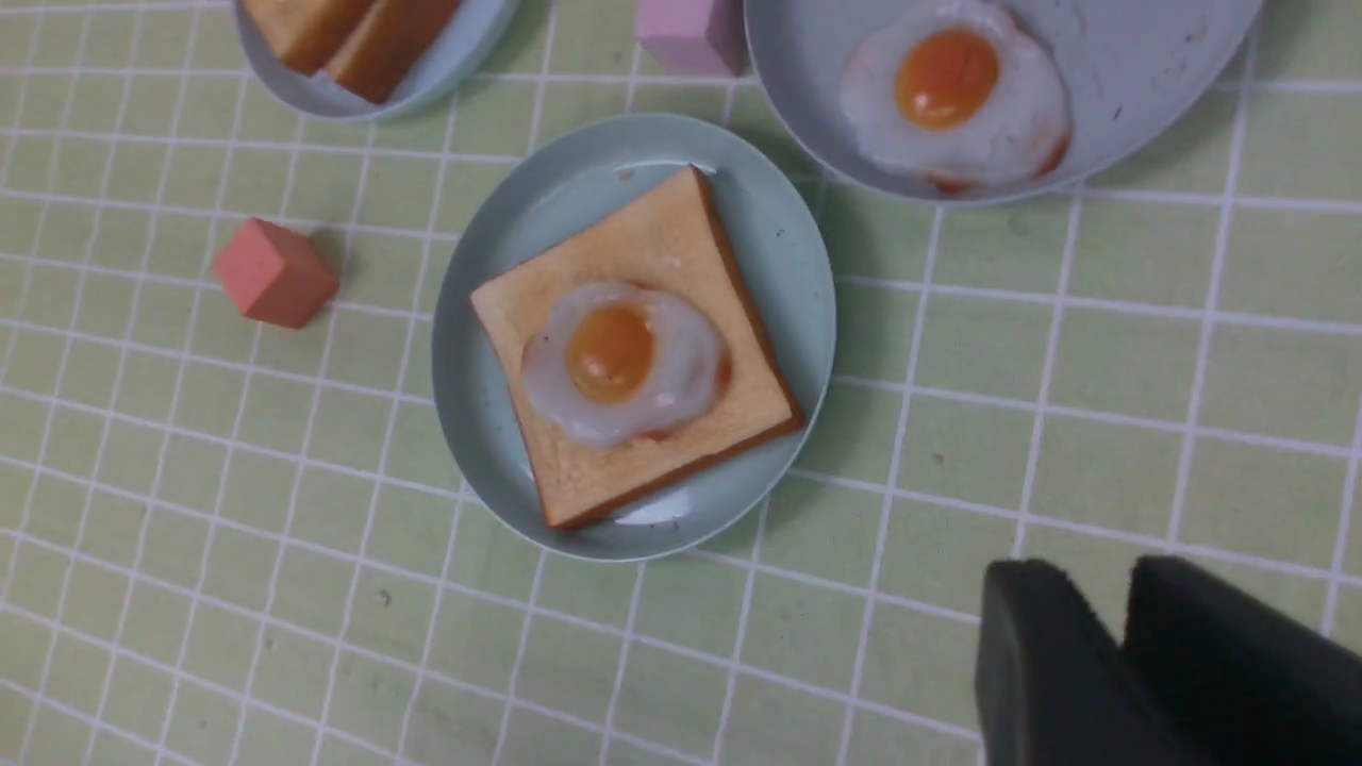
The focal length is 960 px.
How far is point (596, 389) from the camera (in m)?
0.39
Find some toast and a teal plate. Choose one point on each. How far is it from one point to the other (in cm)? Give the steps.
Toast: pixel (654, 246), depth ≈ 39.8 cm
Teal plate: pixel (608, 161), depth ≈ 42.7 cm
Offset across the image ≈ 4.7 cm
Depth offset = 42.7 − 39.8 = 2.9 cm
Straight-line distance = √(offset across the image² + depth offset²) = √(4.7² + 2.9²) = 5.5 cm
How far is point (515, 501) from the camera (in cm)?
42.1
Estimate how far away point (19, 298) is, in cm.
60.0
